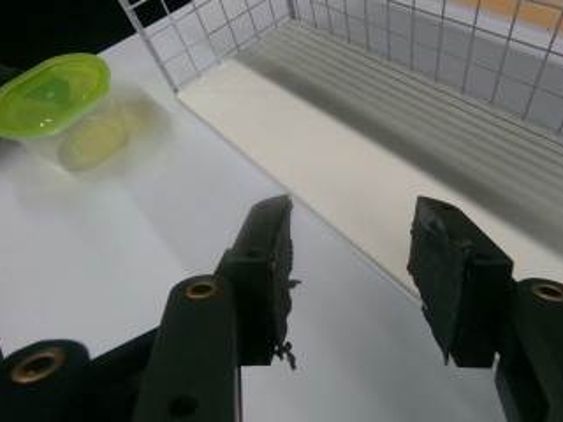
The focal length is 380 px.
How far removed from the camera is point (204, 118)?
0.347 m

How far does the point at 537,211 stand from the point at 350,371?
148 mm

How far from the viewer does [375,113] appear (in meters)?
0.300

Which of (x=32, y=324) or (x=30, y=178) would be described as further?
(x=30, y=178)

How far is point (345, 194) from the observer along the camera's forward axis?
263 millimetres

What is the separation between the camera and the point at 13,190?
371mm

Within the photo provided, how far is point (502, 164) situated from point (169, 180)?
25.7 centimetres

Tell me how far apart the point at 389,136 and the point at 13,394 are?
0.885ft

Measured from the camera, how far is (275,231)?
3.44 inches

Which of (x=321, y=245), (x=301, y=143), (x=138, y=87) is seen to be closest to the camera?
(x=321, y=245)

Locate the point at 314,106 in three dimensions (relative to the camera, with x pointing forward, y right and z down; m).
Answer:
(0.322, 0.028, -0.088)

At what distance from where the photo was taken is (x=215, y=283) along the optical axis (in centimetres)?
7.5

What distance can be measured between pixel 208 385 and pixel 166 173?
0.995ft

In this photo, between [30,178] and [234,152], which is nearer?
[234,152]

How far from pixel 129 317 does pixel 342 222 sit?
0.511ft

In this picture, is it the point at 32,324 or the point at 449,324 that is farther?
the point at 32,324

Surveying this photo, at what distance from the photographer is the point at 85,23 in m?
0.578

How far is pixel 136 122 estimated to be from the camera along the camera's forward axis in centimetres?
39.0

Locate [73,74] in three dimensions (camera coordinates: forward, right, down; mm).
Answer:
(349, -181, -119)

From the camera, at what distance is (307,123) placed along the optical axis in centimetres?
31.2

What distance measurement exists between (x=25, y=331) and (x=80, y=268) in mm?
52

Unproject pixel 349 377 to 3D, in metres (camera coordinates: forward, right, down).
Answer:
(0.208, 0.037, 0.092)

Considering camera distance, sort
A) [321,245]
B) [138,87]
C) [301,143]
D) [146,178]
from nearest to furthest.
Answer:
[321,245] < [301,143] < [146,178] < [138,87]
